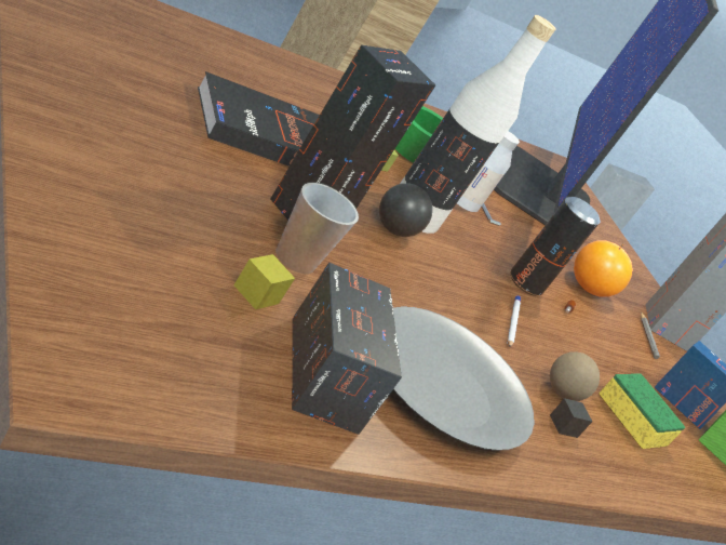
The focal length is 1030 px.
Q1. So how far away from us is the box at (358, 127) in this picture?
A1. around 1.10 m

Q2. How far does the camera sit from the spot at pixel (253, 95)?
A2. around 1.32 m

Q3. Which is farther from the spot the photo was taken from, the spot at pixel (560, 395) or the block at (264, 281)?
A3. the spot at pixel (560, 395)

